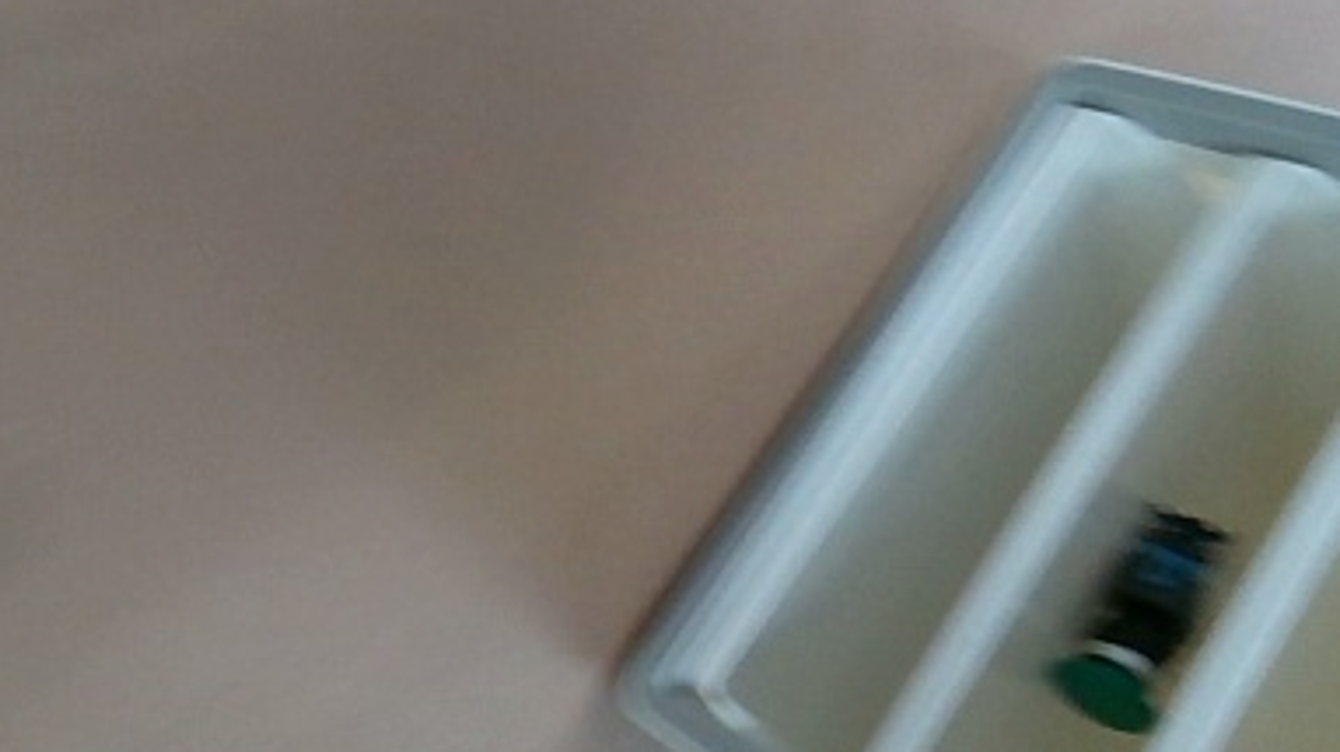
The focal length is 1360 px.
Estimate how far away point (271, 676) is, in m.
0.34
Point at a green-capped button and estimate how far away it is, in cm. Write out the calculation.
Location: (1117, 634)
Edge pixels: (1092, 718), (1177, 511)
Size in pixels = sqrt((1177 - 1092)^2 + (718 - 511)^2) = 224 px
Physical size: about 8.1 cm
Distance = focal length * physical size / size in pixels = 1360 * 8.1 / 224 = 49.2 cm
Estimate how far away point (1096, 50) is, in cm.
51.6
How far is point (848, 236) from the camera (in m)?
0.45
